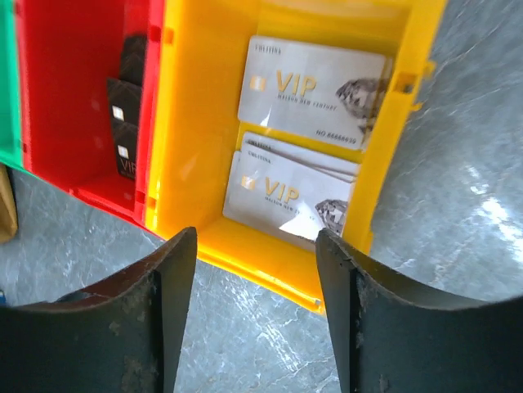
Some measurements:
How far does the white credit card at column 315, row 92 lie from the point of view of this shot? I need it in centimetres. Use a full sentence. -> The white credit card at column 315, row 92 appears at a camera distance of 19.5 centimetres.
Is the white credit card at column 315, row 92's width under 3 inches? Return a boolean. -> true
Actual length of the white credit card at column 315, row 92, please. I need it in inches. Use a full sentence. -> The longest visible dimension of the white credit card at column 315, row 92 is 3.3 inches.
